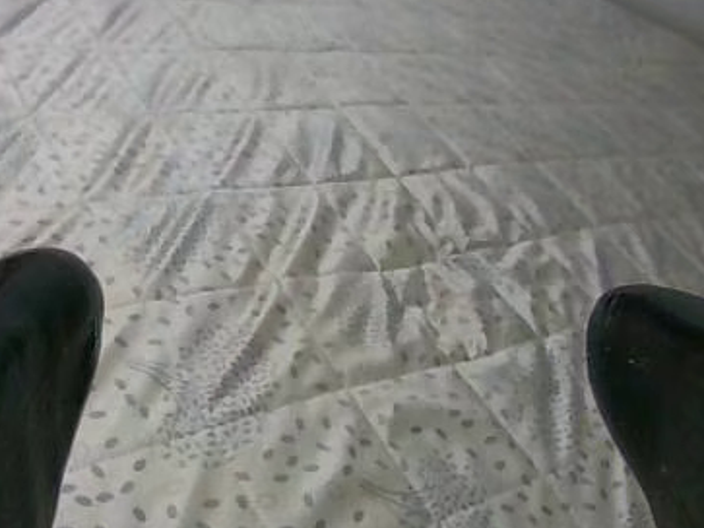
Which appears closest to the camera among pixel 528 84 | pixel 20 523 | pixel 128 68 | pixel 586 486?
pixel 20 523

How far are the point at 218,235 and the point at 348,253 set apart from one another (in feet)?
0.333

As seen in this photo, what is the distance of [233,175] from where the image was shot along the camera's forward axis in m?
0.600

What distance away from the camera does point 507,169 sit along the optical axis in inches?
30.66

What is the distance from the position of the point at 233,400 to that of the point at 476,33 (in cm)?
69.1

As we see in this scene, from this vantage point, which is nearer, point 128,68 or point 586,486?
point 586,486

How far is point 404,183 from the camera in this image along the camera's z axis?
690 millimetres

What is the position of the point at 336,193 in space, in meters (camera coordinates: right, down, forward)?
(-0.014, -0.057, 0.637)

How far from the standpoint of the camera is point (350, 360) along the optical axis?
20.21 inches

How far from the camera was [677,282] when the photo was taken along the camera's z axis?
758mm

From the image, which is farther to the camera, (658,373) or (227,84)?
(227,84)

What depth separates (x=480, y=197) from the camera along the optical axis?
2.372ft

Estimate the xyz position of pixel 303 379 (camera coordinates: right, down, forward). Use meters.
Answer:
(-0.031, 0.071, 0.485)

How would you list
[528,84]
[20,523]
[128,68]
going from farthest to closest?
[528,84] → [128,68] → [20,523]

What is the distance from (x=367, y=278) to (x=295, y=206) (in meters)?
0.081

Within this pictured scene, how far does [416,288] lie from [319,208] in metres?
0.097

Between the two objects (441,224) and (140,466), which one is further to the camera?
(441,224)

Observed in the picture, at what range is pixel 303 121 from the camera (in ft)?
2.276

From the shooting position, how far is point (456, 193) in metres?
0.711

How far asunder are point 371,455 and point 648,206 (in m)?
0.511

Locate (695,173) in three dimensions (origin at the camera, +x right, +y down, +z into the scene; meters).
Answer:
(0.404, -0.107, 0.956)

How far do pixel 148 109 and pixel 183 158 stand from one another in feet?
0.195

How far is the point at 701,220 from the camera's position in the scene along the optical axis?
2.864 feet
